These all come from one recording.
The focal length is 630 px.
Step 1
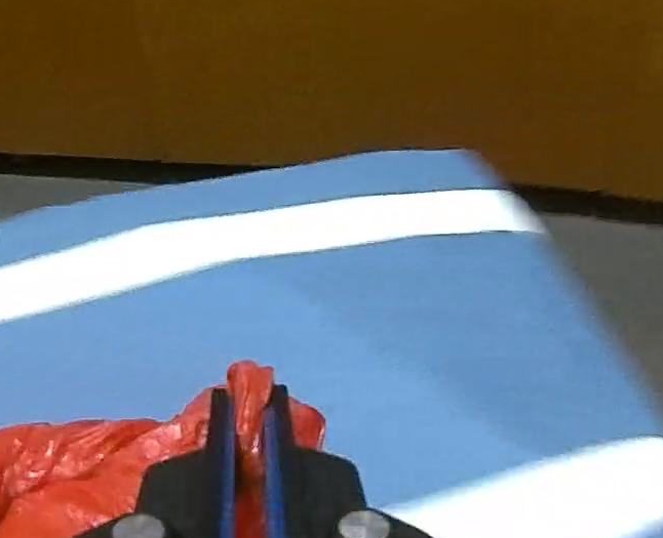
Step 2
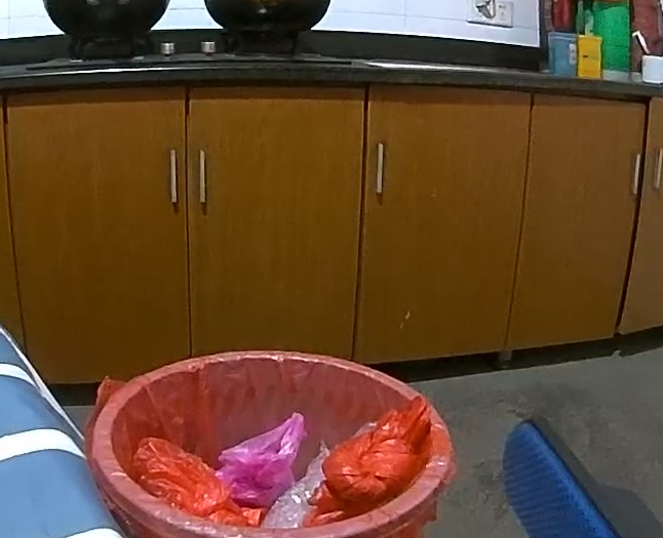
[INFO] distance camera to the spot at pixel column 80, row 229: 125 centimetres
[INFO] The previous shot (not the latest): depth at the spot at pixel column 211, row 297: 22 centimetres
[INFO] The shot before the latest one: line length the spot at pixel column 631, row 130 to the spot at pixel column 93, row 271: 90 centimetres
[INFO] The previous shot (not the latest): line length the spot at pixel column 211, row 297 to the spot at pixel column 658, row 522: 17 centimetres
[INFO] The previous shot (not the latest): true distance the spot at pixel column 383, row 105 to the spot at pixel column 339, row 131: 9 centimetres
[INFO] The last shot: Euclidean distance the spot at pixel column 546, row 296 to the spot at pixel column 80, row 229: 116 centimetres
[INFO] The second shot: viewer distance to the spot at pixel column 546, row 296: 160 centimetres
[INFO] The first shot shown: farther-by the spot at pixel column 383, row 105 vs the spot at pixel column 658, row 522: 79 centimetres
